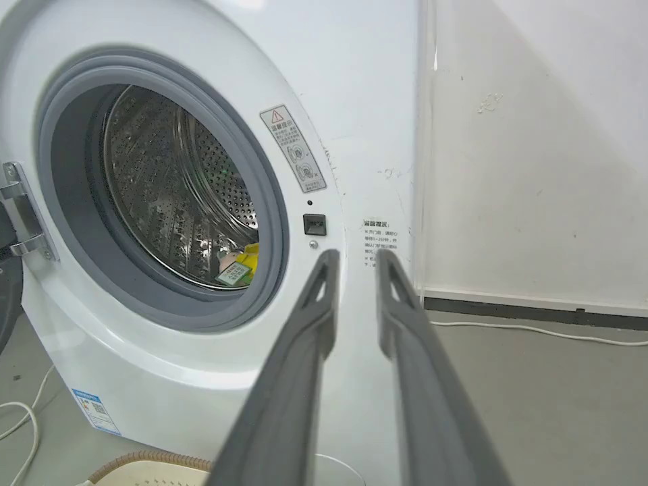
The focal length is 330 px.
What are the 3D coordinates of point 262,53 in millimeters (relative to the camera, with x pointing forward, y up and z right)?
(265, 152, -49)

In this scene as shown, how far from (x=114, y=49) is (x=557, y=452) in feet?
2.776

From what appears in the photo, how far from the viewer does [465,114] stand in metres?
0.689

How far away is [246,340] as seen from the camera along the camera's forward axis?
1.416 ft

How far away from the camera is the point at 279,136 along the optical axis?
0.979ft

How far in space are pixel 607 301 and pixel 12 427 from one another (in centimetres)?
136.4

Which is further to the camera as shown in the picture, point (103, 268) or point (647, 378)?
point (647, 378)

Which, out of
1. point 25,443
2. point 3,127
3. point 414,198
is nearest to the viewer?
point 414,198

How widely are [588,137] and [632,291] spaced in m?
0.384

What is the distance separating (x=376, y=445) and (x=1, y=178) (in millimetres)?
590

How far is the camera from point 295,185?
31.4 cm

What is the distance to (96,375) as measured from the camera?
56.0 centimetres

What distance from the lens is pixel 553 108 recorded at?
62.6 centimetres

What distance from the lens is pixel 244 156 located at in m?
0.315

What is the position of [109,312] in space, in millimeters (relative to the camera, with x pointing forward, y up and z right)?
(504, -102, -315)

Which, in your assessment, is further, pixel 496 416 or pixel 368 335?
pixel 496 416

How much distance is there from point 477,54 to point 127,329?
31.47 inches

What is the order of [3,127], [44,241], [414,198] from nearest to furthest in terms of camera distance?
1. [414,198]
2. [3,127]
3. [44,241]

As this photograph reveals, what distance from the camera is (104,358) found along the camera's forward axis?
1.725ft

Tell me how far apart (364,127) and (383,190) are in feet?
0.169

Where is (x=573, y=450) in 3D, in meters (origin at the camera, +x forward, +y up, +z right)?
(0.533, -0.364, 0.435)

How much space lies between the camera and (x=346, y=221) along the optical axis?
0.290 metres

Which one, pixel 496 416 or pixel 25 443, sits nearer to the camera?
pixel 496 416
